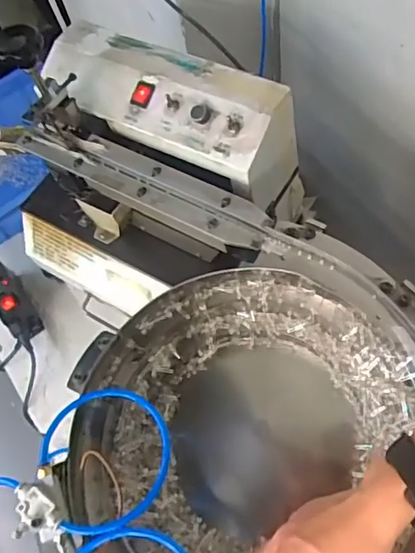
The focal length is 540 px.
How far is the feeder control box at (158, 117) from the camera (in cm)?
74.3
